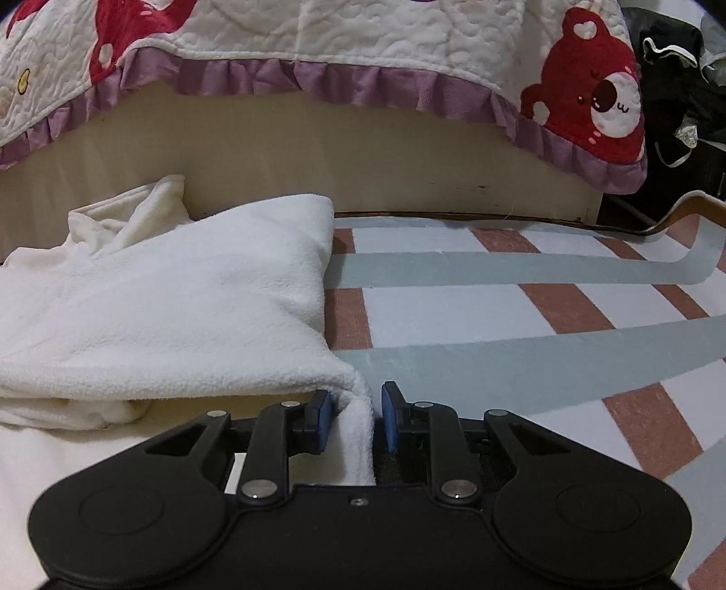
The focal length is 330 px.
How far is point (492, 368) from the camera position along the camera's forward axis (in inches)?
7.79

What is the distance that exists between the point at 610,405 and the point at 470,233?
247 millimetres

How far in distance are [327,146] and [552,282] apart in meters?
0.28

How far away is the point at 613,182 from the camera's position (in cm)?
34.0

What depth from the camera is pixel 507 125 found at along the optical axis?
0.954 ft

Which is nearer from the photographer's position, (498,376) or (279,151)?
(498,376)

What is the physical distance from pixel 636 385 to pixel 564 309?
0.09 meters

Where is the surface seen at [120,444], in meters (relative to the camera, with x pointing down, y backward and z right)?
(0.065, -0.126, -0.115)

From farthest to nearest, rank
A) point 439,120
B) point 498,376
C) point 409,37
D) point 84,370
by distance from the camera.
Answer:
1. point 439,120
2. point 409,37
3. point 498,376
4. point 84,370

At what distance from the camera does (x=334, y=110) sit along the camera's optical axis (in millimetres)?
322

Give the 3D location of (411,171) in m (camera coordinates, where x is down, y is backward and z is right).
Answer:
(-0.166, -0.370, 0.063)

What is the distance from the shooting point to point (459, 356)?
0.21 metres

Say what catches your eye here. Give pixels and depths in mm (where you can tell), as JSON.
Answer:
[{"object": "checked bed cover", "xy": [499, 309], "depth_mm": 248}, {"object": "white fleece garment", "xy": [172, 295]}]

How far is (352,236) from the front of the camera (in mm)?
351

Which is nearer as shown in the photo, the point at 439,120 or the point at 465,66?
the point at 465,66

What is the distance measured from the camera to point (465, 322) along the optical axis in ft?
0.77

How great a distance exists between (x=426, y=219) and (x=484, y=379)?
0.820 ft

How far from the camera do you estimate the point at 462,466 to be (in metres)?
0.06
